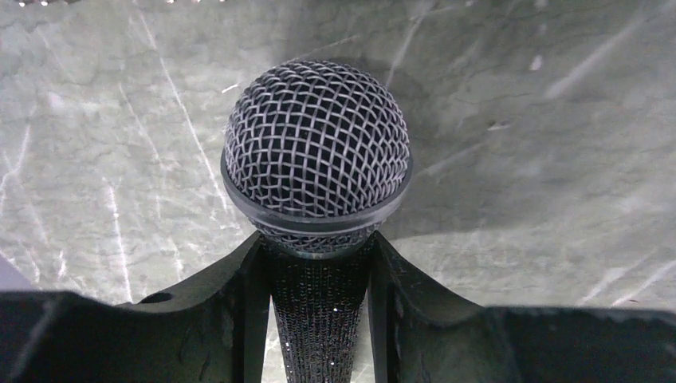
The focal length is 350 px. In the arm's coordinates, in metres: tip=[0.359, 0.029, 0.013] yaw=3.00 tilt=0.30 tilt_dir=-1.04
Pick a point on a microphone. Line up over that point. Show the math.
Microphone: pixel (317, 163)
Spot straight below the gripper: (323, 234)
Error right in the picture ~ 0.008 m
Error up in the picture ~ 0.062 m
Picture right, in the arm's axes = (cos(yaw), sin(yaw)) = (cos(3.00), sin(3.00)) = (-0.990, 0.141)
Picture up, in the arm's axes = (-sin(yaw), cos(yaw)) = (-0.141, -0.990)
Move = error right * picture right + error up * picture up = 0.008 * (-0.990, 0.141) + 0.062 * (-0.141, -0.990) = (-0.017, -0.060) m
Goal = tip + move = (0.359, 0.029) + (-0.017, -0.060) = (0.342, -0.031) m
Length of the move = sqrt((-0.017)**2 + (-0.060)**2) = 0.062 m
Lined up to begin with (within 0.02 m)? 0.062 >= 0.02, so no
